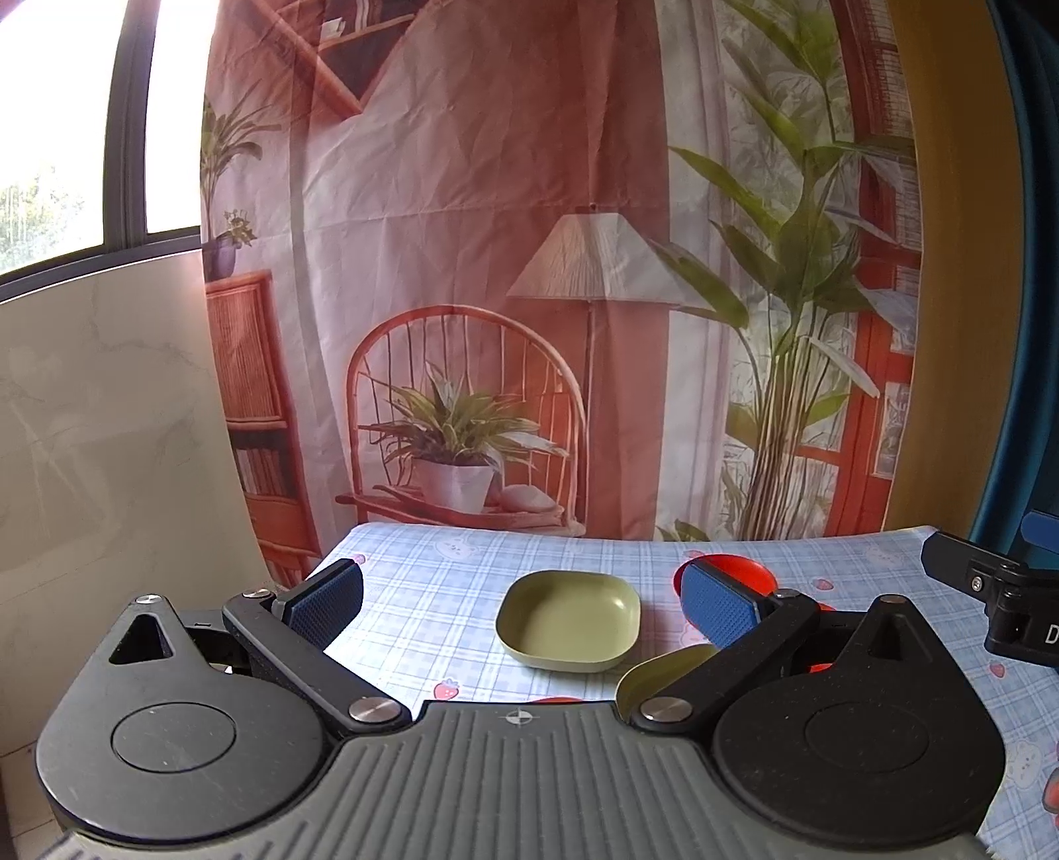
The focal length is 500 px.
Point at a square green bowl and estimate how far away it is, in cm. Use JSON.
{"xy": [570, 620], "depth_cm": 50.7}
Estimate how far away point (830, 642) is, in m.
0.083
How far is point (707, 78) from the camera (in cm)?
47.8
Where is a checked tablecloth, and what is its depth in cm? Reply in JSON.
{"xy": [451, 583], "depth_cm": 58.2}
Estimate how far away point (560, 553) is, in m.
0.638
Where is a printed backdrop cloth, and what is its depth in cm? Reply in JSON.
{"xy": [530, 265], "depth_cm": 63.5}
